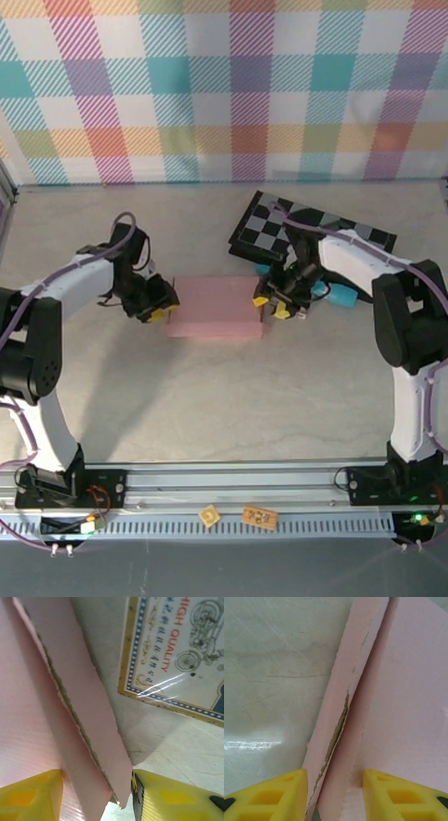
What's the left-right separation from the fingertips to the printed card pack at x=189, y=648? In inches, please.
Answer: right: 1.2in
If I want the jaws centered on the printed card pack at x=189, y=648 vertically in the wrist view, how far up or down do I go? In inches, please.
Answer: up: 2.5in
